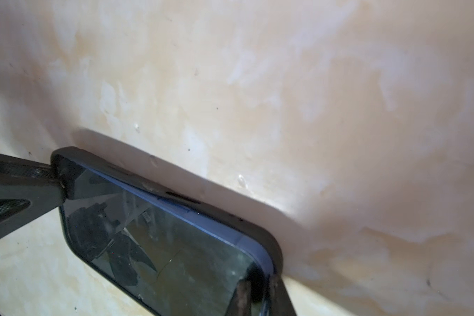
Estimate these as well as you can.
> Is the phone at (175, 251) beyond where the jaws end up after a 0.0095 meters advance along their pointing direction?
Yes.
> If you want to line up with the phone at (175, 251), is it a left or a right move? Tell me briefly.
Relative to the end effector, the phone at (175, 251) falls on the left.
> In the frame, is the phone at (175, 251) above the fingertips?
Yes.
